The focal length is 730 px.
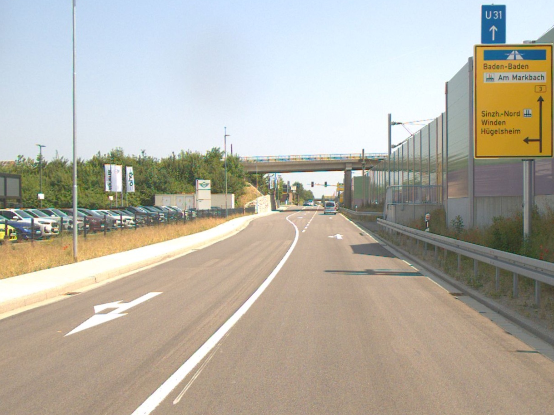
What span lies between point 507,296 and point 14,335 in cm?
812

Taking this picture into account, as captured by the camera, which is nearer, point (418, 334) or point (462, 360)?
point (462, 360)

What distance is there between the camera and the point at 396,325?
33.2 ft

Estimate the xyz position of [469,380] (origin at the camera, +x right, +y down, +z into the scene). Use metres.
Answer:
(1.82, 1.56, 6.82)

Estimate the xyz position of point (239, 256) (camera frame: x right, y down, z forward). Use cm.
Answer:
(-122, 155, 2439)

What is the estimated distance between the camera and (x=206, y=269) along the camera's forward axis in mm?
19780

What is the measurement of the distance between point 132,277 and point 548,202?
1178cm

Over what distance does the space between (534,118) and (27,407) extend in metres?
14.0

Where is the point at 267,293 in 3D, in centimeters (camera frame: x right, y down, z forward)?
(-19, 155, 1396)

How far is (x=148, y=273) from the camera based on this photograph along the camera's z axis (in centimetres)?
1929

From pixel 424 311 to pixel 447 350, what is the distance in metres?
3.19

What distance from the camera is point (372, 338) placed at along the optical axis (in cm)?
912

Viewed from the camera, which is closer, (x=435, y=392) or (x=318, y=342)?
(x=435, y=392)

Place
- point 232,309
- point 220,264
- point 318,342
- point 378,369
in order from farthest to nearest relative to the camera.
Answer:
point 220,264 > point 232,309 > point 318,342 > point 378,369

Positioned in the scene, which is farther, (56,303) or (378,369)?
(56,303)

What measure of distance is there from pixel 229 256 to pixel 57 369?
16.8m

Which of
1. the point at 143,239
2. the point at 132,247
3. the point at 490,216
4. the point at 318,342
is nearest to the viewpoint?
the point at 318,342

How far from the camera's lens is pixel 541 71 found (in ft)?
55.8

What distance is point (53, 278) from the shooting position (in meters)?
17.2

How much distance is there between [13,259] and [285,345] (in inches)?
441

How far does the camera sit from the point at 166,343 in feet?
29.1

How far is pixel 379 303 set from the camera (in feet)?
41.2

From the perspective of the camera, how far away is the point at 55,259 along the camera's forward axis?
19.9 metres
